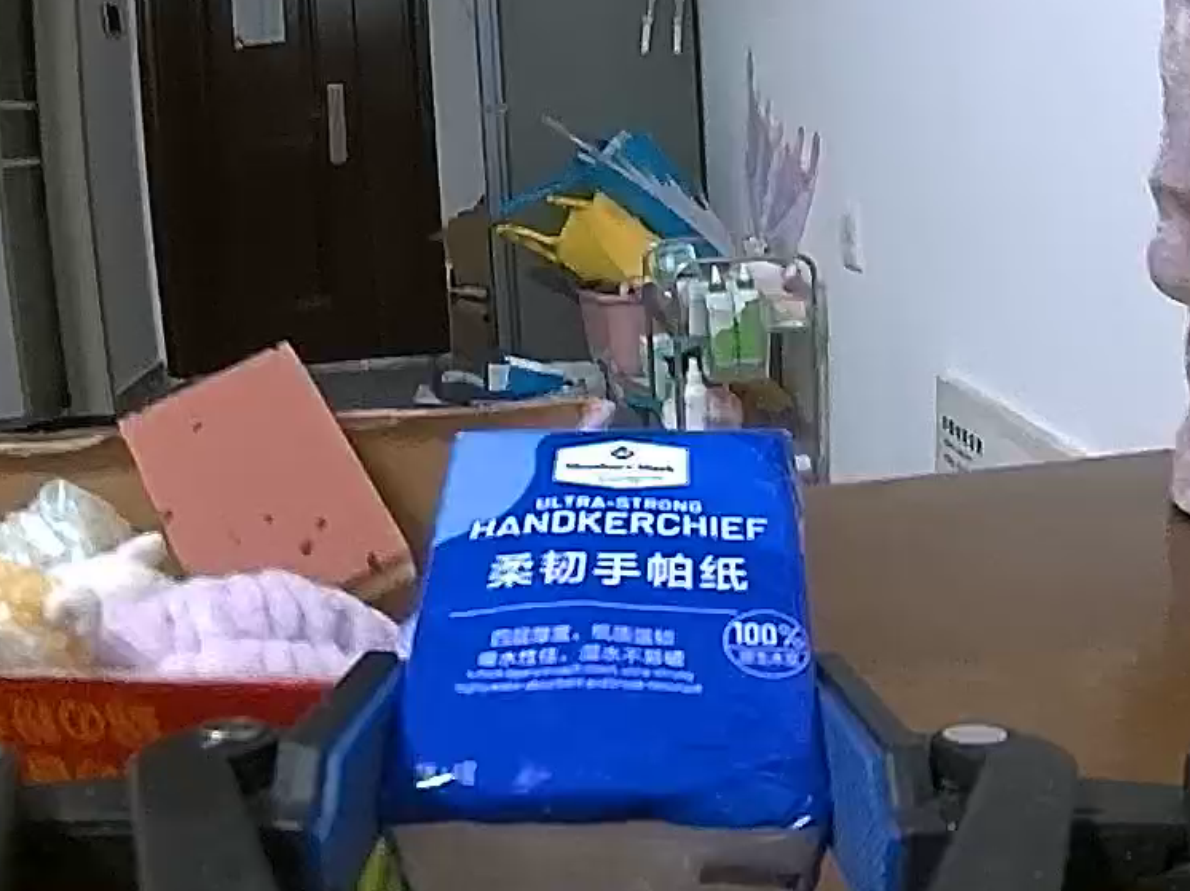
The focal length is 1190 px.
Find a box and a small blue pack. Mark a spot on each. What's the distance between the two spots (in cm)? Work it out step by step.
Box: at (64, 727), depth ≈ 22.5 cm
Small blue pack: at (614, 655), depth ≈ 13.3 cm
Offset in the image plane ≈ 12.1 cm
Depth offset = 22.5 - 13.3 = 9.2 cm
Straight-line distance = √(offset in the image plane² + depth offset²) = √(12.1² + 9.2²) = 15.2 cm
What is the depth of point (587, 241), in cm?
258.9
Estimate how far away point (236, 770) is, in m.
0.096
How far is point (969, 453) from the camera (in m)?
1.348
